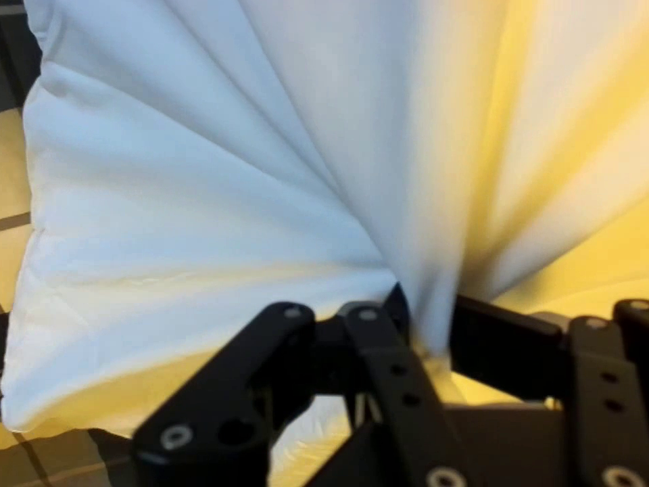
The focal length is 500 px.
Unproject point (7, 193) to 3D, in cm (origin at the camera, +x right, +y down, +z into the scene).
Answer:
(-23.7, -3.7, 36.8)

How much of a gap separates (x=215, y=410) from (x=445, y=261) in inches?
2.56

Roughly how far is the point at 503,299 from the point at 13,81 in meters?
0.36

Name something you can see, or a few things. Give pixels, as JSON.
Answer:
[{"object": "white pillow", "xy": [174, 203]}]

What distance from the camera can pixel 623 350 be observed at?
0.356ft

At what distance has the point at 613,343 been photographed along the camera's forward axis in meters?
0.11

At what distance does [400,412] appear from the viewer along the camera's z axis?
8.5 cm

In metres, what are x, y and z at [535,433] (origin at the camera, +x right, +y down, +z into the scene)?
(0.038, 0.034, 0.089)

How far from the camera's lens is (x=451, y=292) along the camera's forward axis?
0.13 m

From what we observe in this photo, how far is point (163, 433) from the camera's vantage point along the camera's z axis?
86mm

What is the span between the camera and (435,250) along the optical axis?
0.403 ft

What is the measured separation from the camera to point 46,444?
651mm

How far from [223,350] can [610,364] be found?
0.261 feet

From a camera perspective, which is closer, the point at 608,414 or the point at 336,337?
the point at 608,414

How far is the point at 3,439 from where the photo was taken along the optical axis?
62.9cm

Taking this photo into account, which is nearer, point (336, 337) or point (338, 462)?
point (338, 462)

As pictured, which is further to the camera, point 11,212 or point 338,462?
point 11,212
